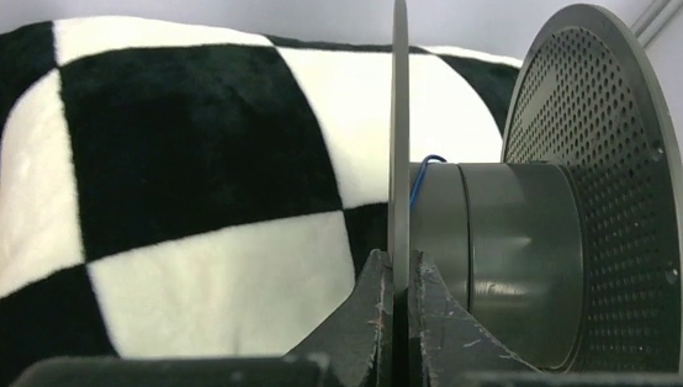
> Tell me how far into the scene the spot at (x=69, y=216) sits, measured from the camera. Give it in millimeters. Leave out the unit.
312
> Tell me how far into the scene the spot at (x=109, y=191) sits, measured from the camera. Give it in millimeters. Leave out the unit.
320
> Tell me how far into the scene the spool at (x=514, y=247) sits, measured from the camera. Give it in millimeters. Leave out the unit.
168
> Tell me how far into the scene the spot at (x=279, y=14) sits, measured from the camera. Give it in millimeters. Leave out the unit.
543
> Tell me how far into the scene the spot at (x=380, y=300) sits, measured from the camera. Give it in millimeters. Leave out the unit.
106
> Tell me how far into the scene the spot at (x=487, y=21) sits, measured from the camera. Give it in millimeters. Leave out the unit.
646
